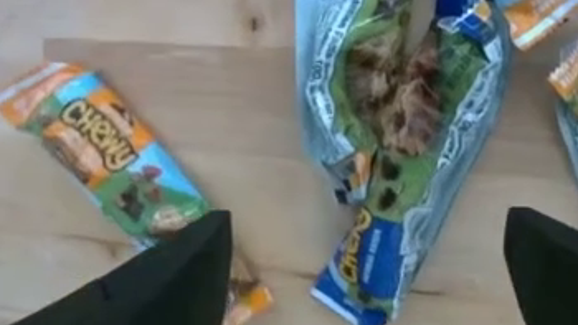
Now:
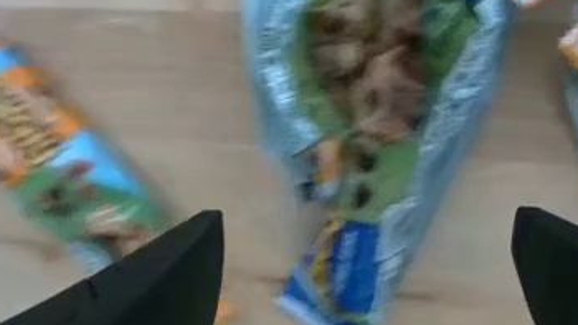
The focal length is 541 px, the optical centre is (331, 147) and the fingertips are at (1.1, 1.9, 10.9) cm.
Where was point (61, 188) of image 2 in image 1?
[135, 190]
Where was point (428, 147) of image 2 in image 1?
[444, 160]
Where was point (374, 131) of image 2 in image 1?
[399, 146]
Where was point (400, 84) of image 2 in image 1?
[420, 109]
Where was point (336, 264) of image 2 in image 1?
[364, 257]
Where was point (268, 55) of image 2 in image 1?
[316, 82]
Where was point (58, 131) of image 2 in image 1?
[135, 141]
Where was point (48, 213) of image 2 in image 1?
[123, 211]
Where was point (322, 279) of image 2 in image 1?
[351, 271]
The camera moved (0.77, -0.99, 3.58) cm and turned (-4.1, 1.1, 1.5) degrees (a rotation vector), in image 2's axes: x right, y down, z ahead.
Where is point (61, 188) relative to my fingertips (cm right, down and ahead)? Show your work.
In image 1: (135, 190)
Lens distortion: small
With the camera's turn undone = (135, 190) rotated by (4.1, -1.1, -1.5) degrees = (125, 157)
Parallax in x = 125 − 61 = 64 px
Pixels from centre = 125 − 331 = -206 px
Depth = (focal length × move right − pixels from centre × move ahead) ÷ parallax = (541 × 0.77 − (-206) × 3.58) ÷ 64 = (416.57 − (-737.48)) ÷ 64 = 1154.05 ÷ 64 = 18.0 cm
Right of the camera = (x − centre x) × depth ÷ focal length = (61 − 331) × 18.0 ÷ 541 = -9.0 cm
Down from the camera = (y − centre y) × depth ÷ focal length = (188 − 147) × 18.0 ÷ 541 = 1.4 cm
From the fingertips = (right, down, depth) − fingertips = (-9.0, 1.4, 18.0) − (1.1, 1.9, 10.9) = (-10.1, -0.5, 7.1) cm
Between the fingers? no
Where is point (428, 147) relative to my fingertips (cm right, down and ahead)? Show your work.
In image 1: (444, 160)
Lens distortion: small
With the camera's turn undone = (444, 160) rotated by (4.1, -1.1, -1.5) degrees = (433, 118)
Parallax in y = 118 − 147 = -29 px
Pixels from centre = 118 − 147 = -29 px
Depth = (focal length × move down − pixels from centre × move ahead) ÷ parallax = (541 × (-0.99) − (-29) × 3.58) ÷ (-29) = (-535.59 − (-103.82)) ÷ (-29) = -431.77 ÷ (-29) = 14.9 cm
Right of the camera = (x − centre x) × depth ÷ focal length = (428 − 331) × 14.9 ÷ 541 = 2.7 cm
Down from the camera = (y − centre y) × depth ÷ focal length = (147 − 147) × 14.9 ÷ 541 = 0.0 cm
From the fingertips = (right, down, depth) − fingertips = (2.7, 0.0, 14.9) − (1.1, 1.9, 10.9) = (1.6, -1.9, 4.0) cm
Between the fingers? no
